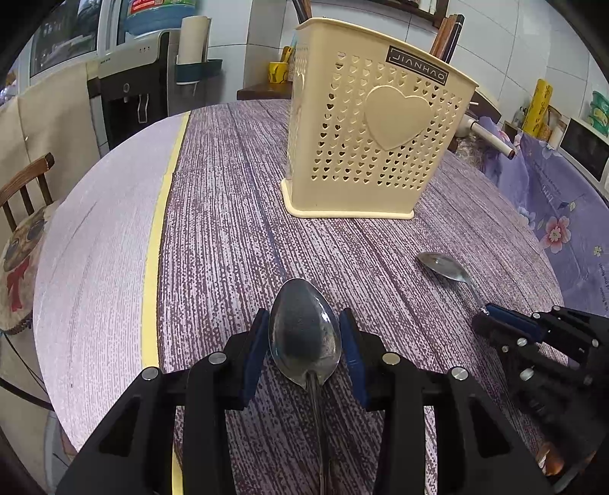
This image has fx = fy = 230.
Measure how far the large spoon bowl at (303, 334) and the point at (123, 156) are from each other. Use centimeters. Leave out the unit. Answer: 35
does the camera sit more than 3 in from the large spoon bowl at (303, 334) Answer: yes
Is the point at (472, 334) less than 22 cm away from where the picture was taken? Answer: yes
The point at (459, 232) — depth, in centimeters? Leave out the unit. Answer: 22
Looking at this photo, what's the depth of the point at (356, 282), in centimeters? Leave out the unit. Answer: 16
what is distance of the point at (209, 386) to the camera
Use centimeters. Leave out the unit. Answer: 6
